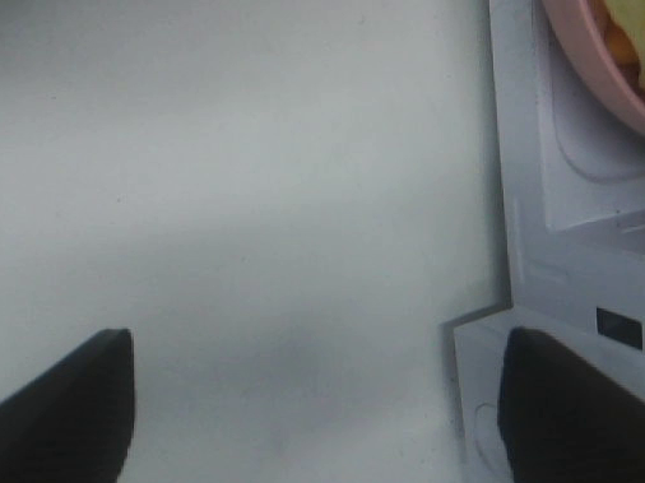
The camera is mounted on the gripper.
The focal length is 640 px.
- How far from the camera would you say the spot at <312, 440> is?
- About 31.1 centimetres.
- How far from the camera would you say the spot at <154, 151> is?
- About 26.2 centimetres.
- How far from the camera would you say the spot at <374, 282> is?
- About 30.9 centimetres.
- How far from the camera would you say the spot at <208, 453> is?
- About 29.2 centimetres.
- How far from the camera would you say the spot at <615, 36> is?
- About 24.8 centimetres.
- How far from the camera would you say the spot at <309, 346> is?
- About 30.2 centimetres.
